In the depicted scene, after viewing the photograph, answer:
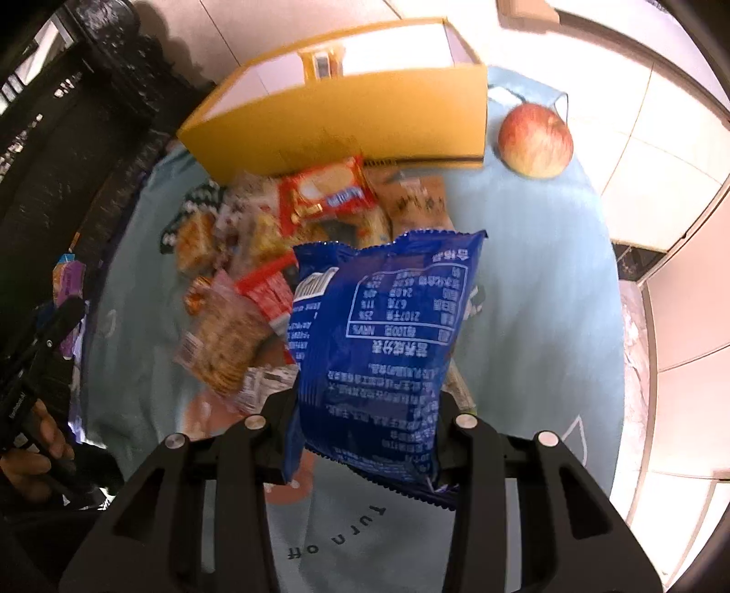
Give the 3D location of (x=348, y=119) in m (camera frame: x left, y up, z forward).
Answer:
(0.011, 0.161, 0.216)

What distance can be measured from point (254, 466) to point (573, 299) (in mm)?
237

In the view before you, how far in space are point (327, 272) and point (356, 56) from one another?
0.402 metres

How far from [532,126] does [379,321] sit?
0.769 ft

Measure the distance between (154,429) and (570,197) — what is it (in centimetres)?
50.8

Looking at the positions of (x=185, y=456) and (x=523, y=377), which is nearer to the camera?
(x=185, y=456)

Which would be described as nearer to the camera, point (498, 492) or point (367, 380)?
point (498, 492)

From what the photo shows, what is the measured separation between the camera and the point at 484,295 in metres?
0.204

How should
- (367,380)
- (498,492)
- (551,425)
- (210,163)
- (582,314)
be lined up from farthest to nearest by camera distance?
(210,163), (582,314), (551,425), (367,380), (498,492)

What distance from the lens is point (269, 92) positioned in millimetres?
374

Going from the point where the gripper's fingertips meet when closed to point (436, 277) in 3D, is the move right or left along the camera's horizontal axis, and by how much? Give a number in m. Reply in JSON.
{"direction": "right", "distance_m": 0.021}

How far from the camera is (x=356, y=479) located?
173 mm

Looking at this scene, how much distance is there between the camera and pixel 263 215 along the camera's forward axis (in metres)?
0.228

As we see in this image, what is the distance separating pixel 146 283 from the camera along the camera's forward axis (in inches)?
12.69

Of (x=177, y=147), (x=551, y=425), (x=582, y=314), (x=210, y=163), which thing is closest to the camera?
(x=551, y=425)

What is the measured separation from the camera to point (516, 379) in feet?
0.569

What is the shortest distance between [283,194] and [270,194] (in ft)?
0.135

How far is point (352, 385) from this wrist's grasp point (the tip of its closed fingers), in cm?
5.0

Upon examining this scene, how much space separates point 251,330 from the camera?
0.710ft

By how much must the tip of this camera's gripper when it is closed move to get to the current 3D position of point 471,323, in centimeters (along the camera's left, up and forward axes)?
(-8.2, 1.8, 7.0)

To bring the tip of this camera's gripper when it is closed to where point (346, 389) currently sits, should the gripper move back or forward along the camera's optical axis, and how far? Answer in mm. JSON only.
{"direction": "back", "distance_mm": 48}

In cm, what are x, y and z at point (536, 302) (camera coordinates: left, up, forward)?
(-13.7, -0.4, 19.0)

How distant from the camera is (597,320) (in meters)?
0.167

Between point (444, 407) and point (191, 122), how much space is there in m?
0.371

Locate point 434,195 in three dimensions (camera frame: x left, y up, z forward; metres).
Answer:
(-0.063, 0.089, 0.228)

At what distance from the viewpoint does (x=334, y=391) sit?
8.3 cm

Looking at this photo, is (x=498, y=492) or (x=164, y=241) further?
(x=164, y=241)
